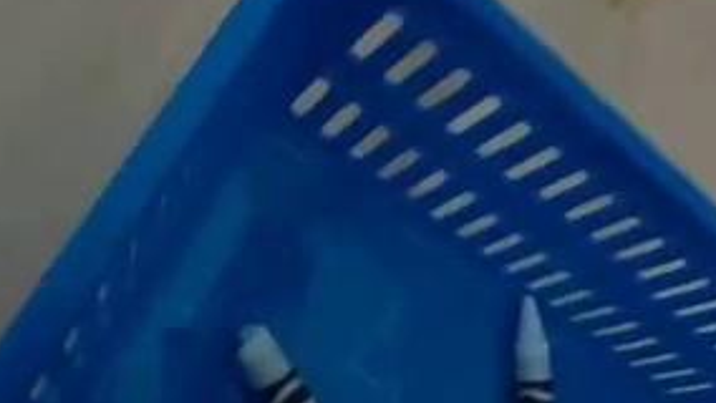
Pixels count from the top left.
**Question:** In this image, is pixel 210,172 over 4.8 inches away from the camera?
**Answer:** yes

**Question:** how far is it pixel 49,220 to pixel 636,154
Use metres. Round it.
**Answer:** approx. 0.10 metres

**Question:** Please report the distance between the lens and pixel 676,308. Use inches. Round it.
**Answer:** approx. 6 inches

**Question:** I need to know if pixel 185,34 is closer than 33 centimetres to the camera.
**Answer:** yes

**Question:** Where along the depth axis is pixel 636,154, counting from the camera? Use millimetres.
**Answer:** approx. 132 millimetres

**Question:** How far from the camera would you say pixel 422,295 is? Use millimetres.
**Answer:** approx. 172 millimetres

